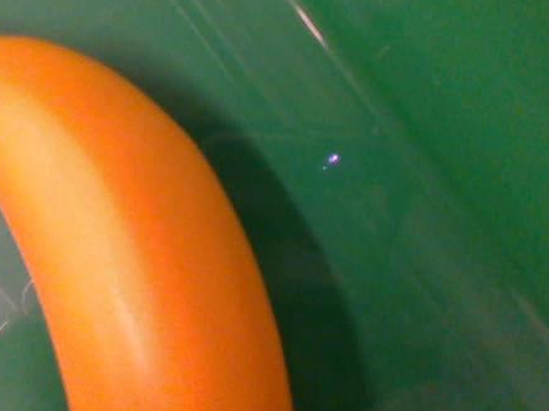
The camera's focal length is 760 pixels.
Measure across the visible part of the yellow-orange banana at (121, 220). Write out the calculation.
True span ≈ 3.5 cm
Edge pixels: (29, 272), (212, 170)
Apparent span = √((212 − 29)² + (272 − 170)²) = 210 px
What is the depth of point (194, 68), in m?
0.15
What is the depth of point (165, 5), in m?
0.15
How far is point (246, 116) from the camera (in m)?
0.15
